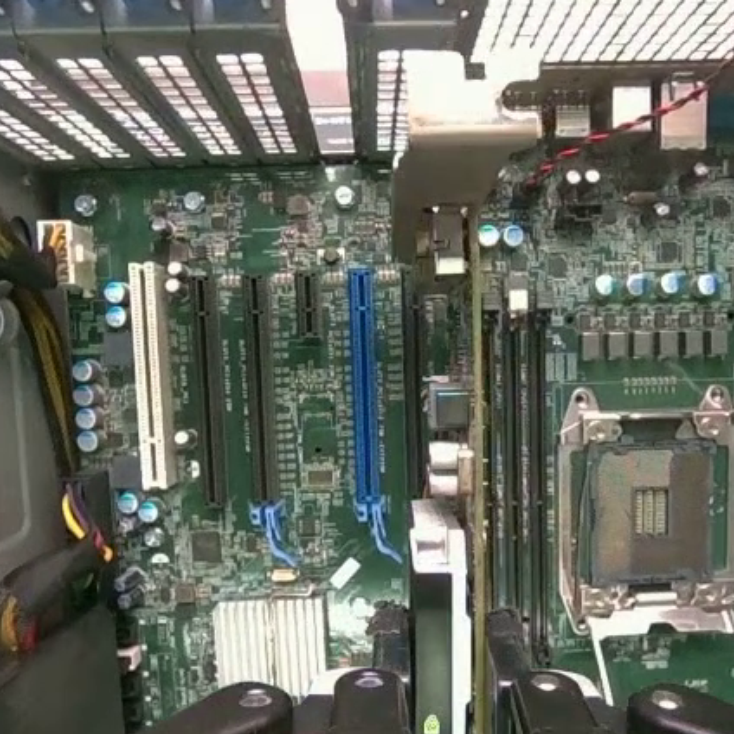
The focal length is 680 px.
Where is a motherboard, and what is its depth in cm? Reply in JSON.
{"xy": [269, 435], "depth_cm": 27.0}
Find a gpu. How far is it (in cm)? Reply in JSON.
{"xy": [440, 573], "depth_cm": 13.5}
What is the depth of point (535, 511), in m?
0.277
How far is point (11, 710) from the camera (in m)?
0.187
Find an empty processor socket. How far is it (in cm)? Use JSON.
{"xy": [648, 509], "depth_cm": 28.2}
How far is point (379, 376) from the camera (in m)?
0.273
